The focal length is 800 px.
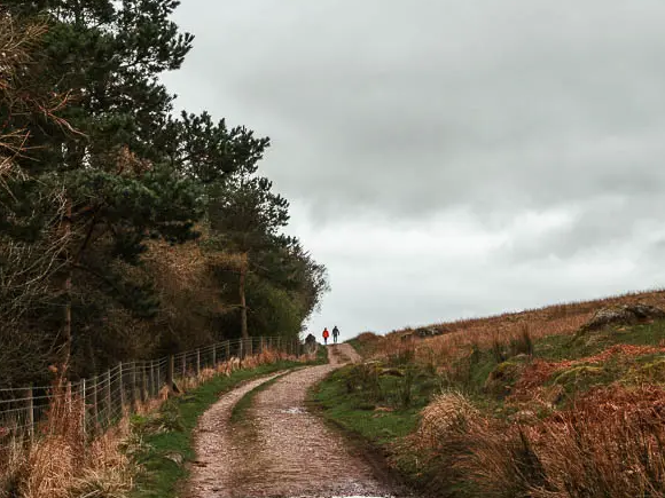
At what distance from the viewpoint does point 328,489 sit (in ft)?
34.7

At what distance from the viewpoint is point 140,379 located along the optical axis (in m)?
21.0

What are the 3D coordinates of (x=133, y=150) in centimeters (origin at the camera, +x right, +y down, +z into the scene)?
(-507, -251, 2027)

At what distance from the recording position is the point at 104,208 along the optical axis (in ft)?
61.6

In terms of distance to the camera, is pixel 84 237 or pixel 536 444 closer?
pixel 536 444

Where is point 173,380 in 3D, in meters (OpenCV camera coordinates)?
(-4.81, 3.98, 24.30)

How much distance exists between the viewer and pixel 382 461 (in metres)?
12.3

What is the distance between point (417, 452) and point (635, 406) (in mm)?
4181

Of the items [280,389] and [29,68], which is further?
[280,389]

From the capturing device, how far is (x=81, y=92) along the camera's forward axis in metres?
15.7

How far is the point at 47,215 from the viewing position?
1637cm

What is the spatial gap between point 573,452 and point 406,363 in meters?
17.3

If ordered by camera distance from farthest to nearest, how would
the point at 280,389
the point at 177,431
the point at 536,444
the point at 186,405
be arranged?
1. the point at 280,389
2. the point at 186,405
3. the point at 177,431
4. the point at 536,444

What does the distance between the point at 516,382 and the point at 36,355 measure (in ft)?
35.2

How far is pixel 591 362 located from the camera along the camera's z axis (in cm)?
1436

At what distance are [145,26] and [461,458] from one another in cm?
1495

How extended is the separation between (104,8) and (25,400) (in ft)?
46.6

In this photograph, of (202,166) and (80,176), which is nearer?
(80,176)

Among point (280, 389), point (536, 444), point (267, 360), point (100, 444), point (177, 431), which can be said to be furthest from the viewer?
point (267, 360)

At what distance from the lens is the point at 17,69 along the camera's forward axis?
11119 mm

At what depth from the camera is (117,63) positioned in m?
19.3

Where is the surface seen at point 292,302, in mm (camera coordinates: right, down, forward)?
(-2488, 3340, 50076)

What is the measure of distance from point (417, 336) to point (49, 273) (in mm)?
36330
